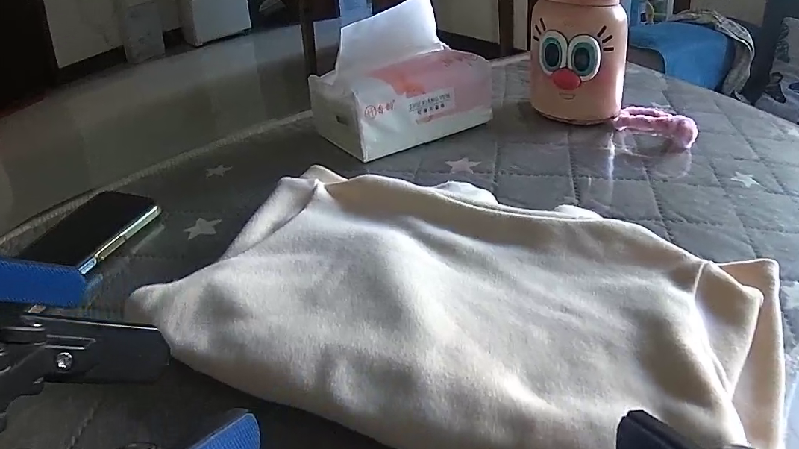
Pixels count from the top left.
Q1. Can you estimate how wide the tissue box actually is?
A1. Looks like 0.128 m.

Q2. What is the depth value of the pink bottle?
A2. It's 0.386 m away.

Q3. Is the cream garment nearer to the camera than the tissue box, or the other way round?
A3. The cream garment is closest.

